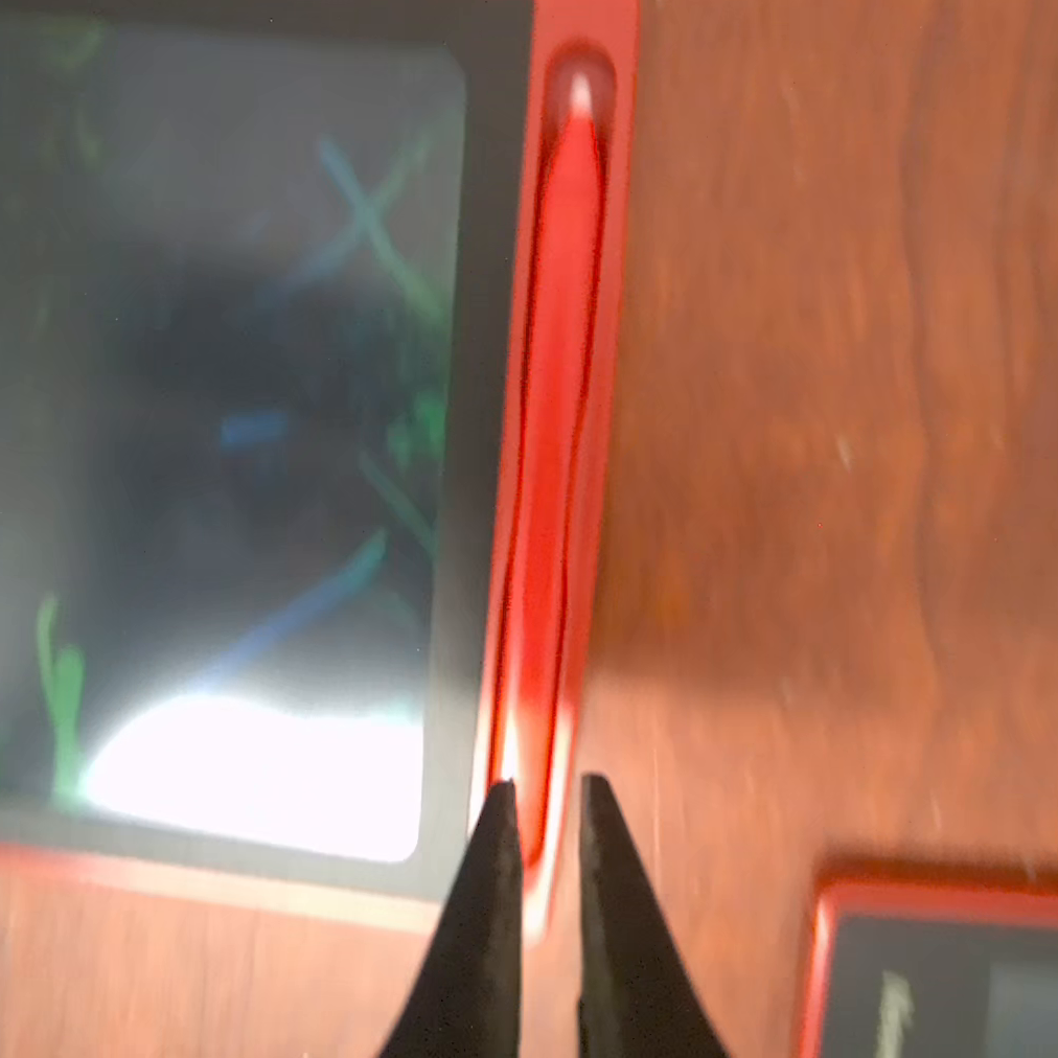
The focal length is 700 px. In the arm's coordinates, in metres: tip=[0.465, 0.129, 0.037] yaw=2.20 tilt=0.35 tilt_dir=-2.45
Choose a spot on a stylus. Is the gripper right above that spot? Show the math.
Stylus: at (557, 349)
Going straight down, the gripper lands at: (567, 746)
Gap right in the picture ≈ -0.001 m
Gap up in the picture ≈ 0.060 m
Picture right, in the arm's axes = (cos(yaw), sin(yaw)) = (cos(2.20), sin(2.20)) = (-0.589, 0.808)
Picture up, in the arm's axes = (-sin(yaw), cos(yaw)) = (-0.808, -0.589)
Move = gap right × picture right + gap up × picture up = -0.001 × (-0.589, 0.808) + 0.060 × (-0.808, -0.589) = (-0.048, -0.036) m
Goal = tip + move = (0.465, 0.129) + (-0.048, -0.036) = (0.417, 0.093) m
Length of the move = √((-0.048)² + (-0.036)²) = 0.060 m
Lined up (within 0.02 m)? 0.060 ≥ 0.02, so no
